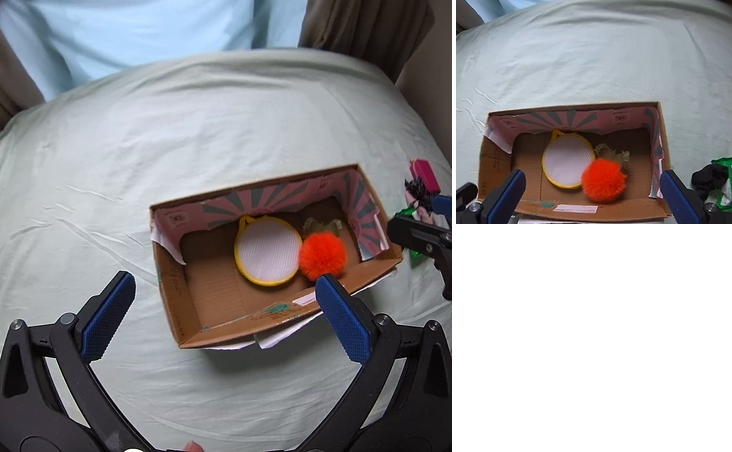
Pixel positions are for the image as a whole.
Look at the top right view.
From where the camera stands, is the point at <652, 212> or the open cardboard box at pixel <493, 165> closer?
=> The point at <652, 212>
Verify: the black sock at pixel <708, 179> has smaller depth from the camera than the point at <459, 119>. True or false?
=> True
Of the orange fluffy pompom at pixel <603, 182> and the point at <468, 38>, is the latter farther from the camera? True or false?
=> True
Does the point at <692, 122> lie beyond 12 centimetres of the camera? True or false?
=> True
